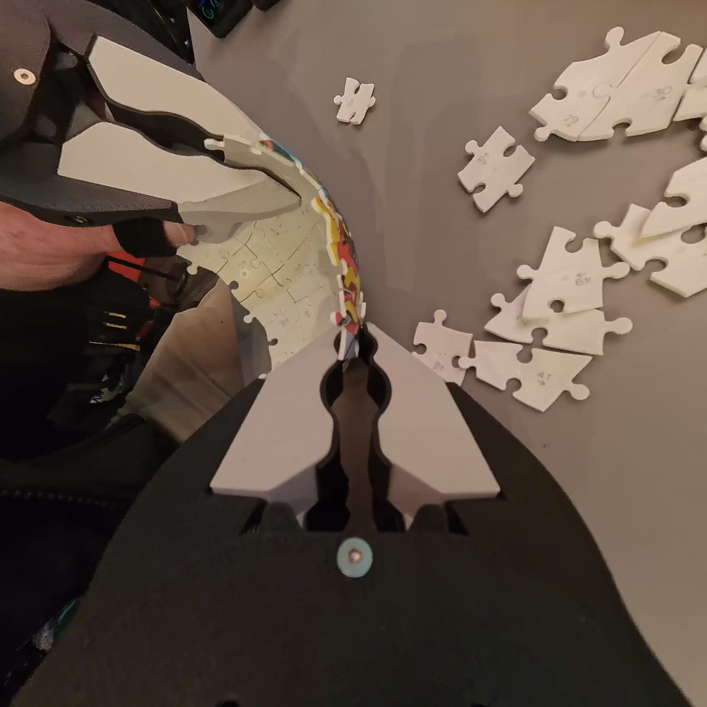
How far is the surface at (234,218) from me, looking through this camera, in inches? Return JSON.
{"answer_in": 5.6}
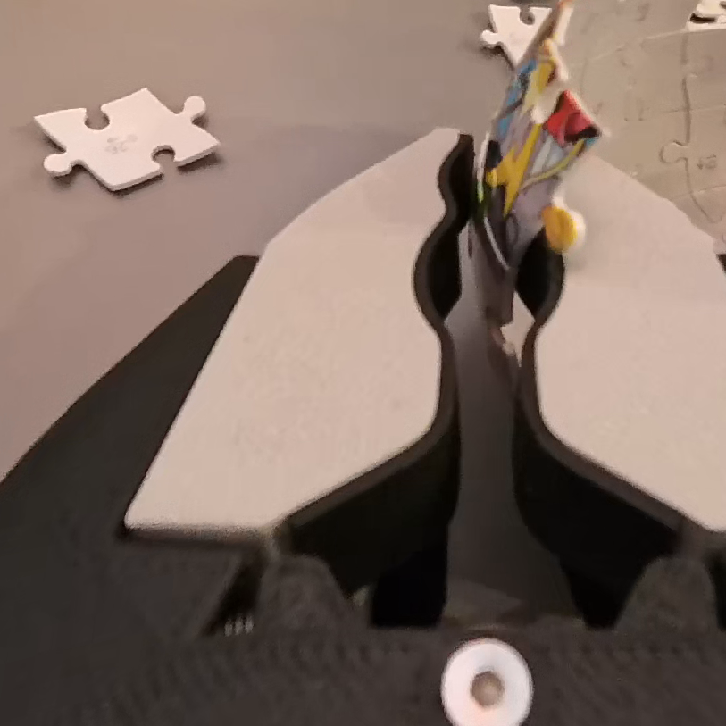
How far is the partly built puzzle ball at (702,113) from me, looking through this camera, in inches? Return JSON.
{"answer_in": 6.1}
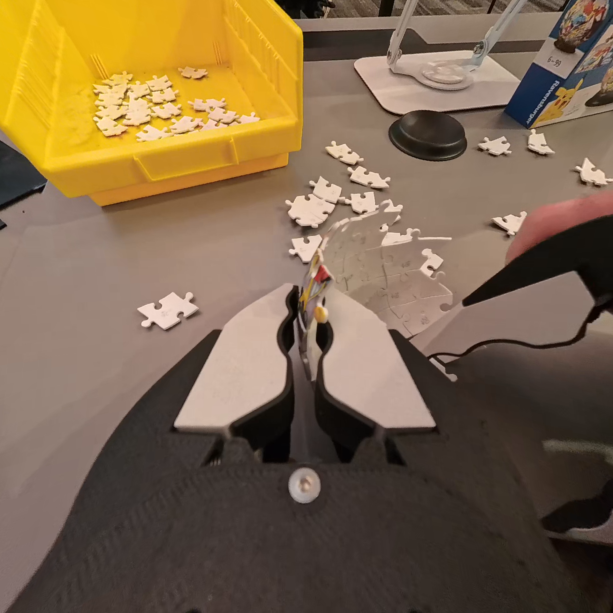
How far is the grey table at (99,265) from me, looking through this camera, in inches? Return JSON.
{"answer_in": 8.3}
